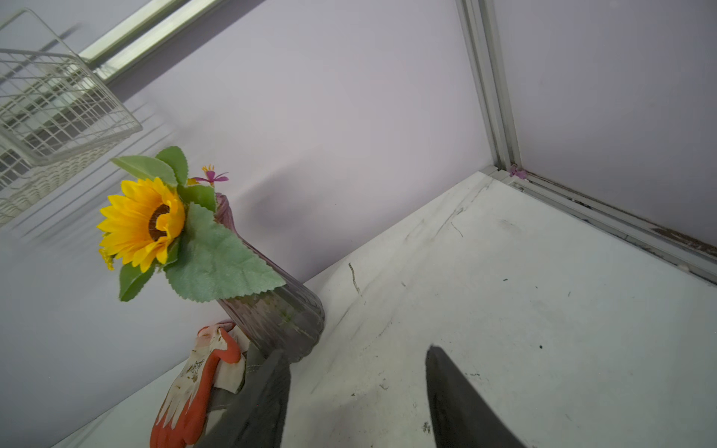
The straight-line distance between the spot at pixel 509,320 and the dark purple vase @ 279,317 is 25.9 centimeters.
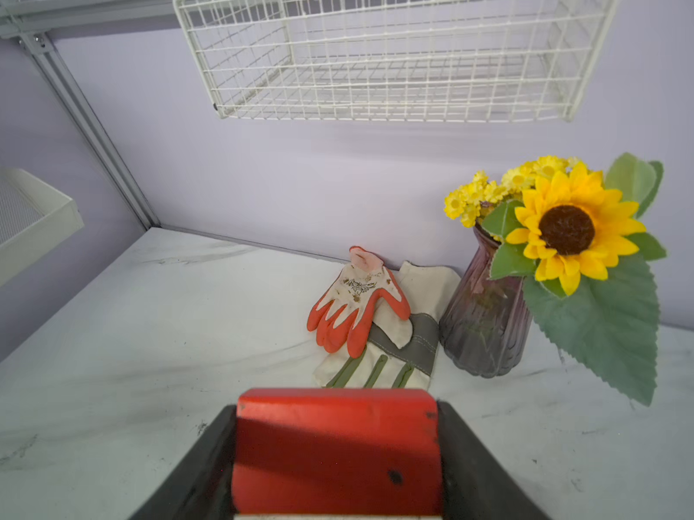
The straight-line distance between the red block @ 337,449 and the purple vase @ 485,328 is 30.4 centimeters.
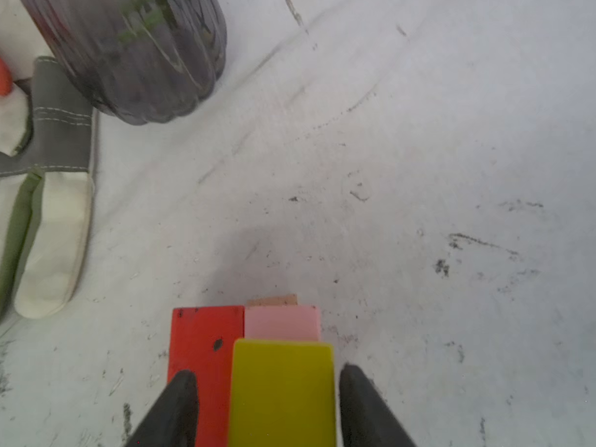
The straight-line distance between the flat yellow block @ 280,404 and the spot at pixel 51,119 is 20.5 centimeters.
